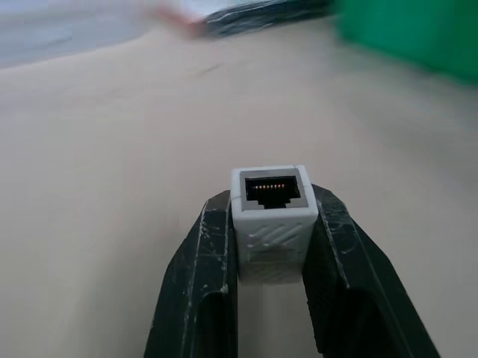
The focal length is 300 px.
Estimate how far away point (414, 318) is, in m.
0.054
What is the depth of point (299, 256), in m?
0.076
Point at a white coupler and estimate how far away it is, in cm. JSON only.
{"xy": [270, 216], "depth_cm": 6.9}
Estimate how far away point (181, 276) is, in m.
0.060
